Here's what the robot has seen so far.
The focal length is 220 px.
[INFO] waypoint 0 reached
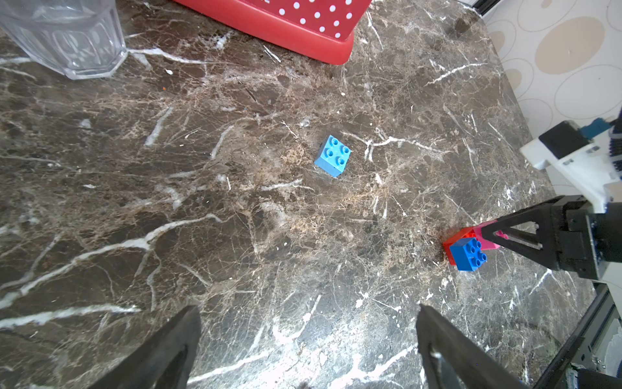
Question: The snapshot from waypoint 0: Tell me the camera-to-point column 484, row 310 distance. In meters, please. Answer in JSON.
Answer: {"result_m": 0.323}

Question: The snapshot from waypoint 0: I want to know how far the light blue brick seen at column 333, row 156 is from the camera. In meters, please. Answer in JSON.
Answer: {"result_m": 0.248}

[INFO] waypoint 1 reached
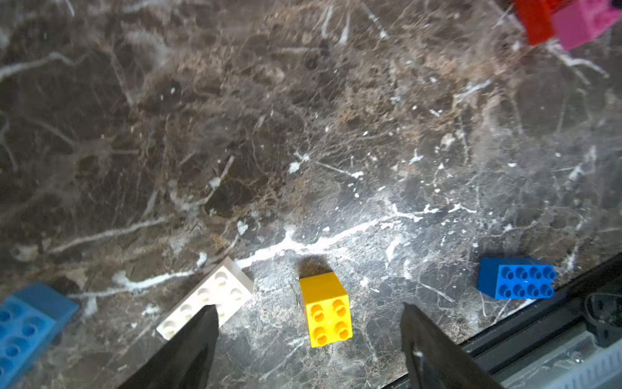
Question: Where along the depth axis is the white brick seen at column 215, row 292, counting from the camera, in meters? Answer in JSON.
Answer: {"result_m": 0.161}

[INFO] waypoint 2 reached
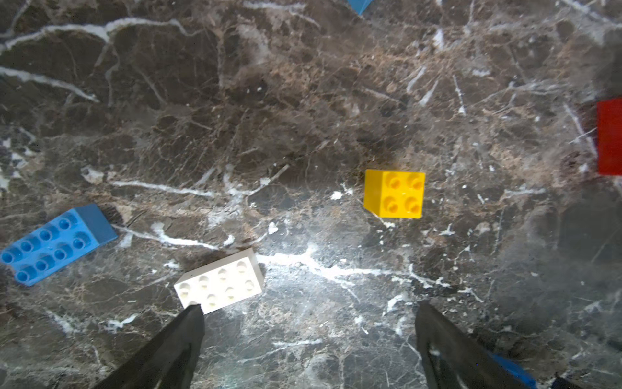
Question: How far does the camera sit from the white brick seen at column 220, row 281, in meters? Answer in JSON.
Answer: {"result_m": 0.177}

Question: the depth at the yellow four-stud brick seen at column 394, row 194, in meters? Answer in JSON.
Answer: {"result_m": 0.156}

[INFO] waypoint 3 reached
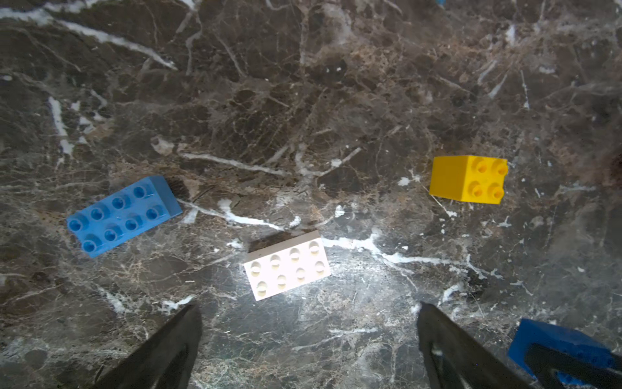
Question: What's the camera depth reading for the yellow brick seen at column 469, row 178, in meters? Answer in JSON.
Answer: {"result_m": 0.157}

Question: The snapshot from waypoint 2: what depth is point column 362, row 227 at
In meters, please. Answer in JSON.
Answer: {"result_m": 0.199}

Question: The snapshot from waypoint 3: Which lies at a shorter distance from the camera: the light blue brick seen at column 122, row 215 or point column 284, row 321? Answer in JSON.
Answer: {"result": "light blue brick seen at column 122, row 215"}

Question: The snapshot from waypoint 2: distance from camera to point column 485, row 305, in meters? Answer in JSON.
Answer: {"result_m": 0.221}

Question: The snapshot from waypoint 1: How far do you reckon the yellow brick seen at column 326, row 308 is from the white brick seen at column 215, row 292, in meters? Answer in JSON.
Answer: {"result_m": 0.082}

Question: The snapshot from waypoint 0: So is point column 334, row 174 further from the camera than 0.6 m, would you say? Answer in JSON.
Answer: {"result": false}

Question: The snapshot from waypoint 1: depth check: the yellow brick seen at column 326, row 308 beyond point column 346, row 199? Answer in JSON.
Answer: {"result": false}

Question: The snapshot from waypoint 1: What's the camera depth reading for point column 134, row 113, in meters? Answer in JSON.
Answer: {"result_m": 0.160}

